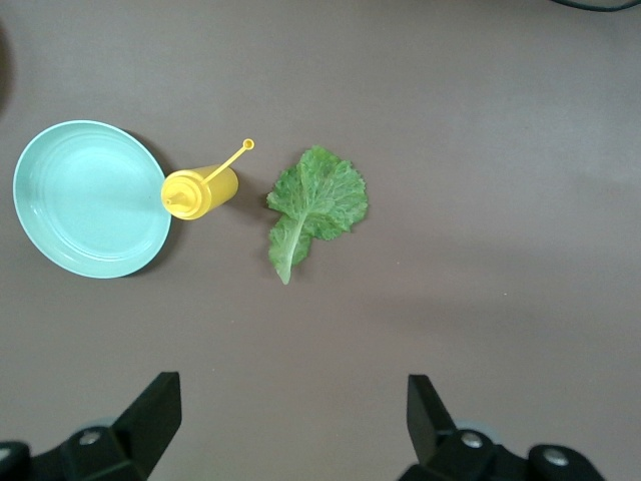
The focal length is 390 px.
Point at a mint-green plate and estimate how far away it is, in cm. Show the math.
Pixel: (87, 182)
Endpoints: (79, 121), (102, 277)
Size in the image = sqrt((102 - 79)^2 + (277 - 121)^2) = 158 px
Physical size ≈ 19.8 cm
Depth = focal length * physical size / size in the image = 390 * 19.8 / 158 = 48.9 cm
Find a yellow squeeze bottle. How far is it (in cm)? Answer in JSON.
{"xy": [192, 190], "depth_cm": 35.2}
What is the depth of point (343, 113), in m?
0.480
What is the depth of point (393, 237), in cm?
51.6
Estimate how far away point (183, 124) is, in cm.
48.5
